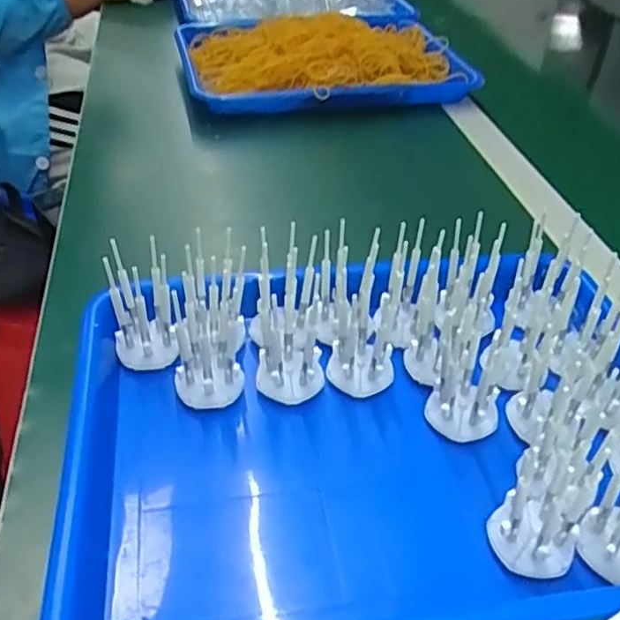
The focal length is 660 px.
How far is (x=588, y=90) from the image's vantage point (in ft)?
6.500

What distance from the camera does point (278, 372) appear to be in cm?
37.0

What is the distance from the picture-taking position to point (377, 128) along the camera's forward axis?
2.449ft

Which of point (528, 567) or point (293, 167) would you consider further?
point (293, 167)

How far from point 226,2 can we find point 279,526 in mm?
829

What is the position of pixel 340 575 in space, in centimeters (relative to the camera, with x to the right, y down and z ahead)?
(1.4, 12.3, 30.8)

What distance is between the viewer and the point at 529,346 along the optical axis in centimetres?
39.3

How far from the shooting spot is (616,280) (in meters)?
0.379

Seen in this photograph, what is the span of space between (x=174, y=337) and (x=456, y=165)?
52.1cm

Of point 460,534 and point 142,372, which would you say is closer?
point 460,534

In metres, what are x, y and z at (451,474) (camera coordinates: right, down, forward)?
(0.074, 0.086, 0.349)

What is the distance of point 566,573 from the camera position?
0.996ft

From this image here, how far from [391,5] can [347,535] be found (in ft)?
2.842

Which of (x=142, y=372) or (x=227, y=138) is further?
(x=227, y=138)

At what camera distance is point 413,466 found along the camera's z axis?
35.5 centimetres

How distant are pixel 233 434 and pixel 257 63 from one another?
0.516 meters

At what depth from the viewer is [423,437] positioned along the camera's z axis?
0.367m

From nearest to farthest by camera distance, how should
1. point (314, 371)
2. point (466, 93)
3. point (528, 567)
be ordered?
point (528, 567) < point (314, 371) < point (466, 93)

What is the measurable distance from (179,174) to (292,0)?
0.380 metres

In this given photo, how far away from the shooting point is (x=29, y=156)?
1.055 meters

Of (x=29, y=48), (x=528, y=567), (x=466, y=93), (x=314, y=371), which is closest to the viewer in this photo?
(x=528, y=567)

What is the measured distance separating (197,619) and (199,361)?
14.1 centimetres

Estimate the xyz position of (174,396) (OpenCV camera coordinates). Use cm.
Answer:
(-7.7, 4.9, 37.5)
